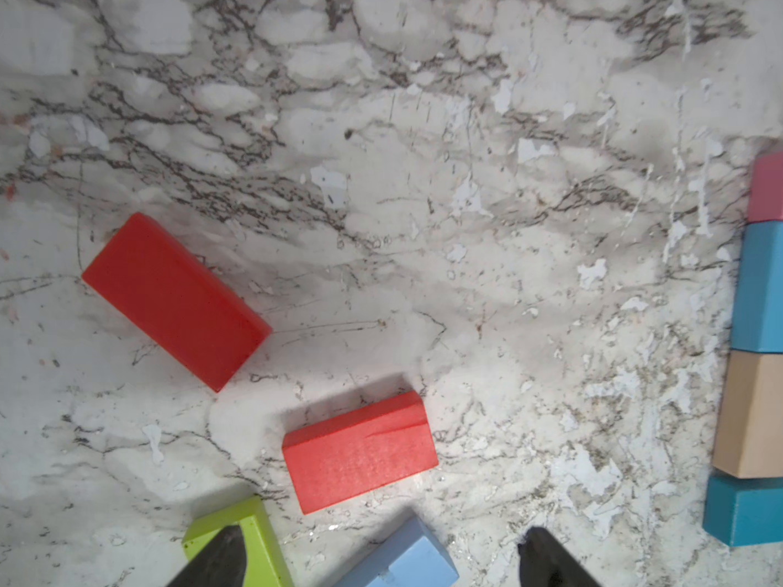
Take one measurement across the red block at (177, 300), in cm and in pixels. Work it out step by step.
True size ≈ 3.1 cm
Edges: (148, 335), (206, 268)
Size in pixels = √((206 − 148)² + (335 − 268)²) = 89 px
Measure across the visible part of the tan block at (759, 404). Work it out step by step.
True size ≈ 5.9 cm
Edges: (748, 478), (768, 354)
Size in pixels = √((768 − 748)² + (478 − 354)²) = 126 px
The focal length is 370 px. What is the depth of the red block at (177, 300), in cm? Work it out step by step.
Depth = focal length × true size / size in pixels = 370 × 3.1 / 89 = 12.9 cm
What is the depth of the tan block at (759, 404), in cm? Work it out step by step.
Depth = focal length × true size / size in pixels = 370 × 5.9 / 126 = 17.3 cm
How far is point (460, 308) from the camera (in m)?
0.170
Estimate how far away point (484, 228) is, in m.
0.167
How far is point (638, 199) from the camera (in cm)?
17.6
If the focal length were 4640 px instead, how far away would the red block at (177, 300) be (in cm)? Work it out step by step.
Depth = focal length × true size / size in pixels = 4640 × 3.1 / 89 = 161.6 cm
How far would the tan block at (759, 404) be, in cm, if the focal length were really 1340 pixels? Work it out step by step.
Depth = focal length × true size / size in pixels = 1340 × 5.9 / 126 = 62.7 cm
